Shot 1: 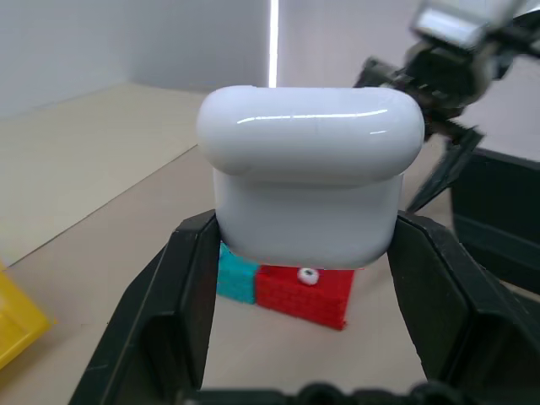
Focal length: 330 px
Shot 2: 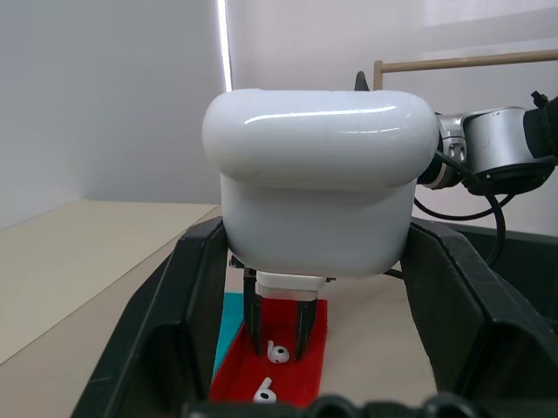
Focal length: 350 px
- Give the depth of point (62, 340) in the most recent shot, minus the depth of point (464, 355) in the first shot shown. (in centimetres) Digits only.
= 27.9
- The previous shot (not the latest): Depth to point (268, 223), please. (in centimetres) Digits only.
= 8.7
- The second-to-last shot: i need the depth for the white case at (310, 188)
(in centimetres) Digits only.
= 8.2
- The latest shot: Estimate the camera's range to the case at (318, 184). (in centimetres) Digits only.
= 7.7
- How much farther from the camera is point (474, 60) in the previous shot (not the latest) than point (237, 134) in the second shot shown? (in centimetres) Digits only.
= 10.7
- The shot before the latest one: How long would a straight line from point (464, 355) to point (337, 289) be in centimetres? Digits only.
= 21.5
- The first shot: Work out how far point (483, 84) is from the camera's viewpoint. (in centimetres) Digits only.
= 19.4
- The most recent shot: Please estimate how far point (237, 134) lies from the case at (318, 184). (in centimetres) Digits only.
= 2.1
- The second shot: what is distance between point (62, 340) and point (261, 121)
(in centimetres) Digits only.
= 37.5
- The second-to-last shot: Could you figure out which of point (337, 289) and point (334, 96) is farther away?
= point (337, 289)
